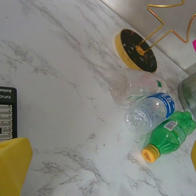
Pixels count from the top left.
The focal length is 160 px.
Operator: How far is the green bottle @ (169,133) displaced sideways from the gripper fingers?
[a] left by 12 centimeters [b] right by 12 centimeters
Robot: b
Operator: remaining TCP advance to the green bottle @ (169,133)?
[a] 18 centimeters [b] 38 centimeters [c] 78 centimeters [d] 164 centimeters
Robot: a
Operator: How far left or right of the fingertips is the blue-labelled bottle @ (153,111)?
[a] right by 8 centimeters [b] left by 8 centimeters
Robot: a
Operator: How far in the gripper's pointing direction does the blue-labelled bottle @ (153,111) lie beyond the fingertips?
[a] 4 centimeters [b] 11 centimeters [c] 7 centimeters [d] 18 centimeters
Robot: d
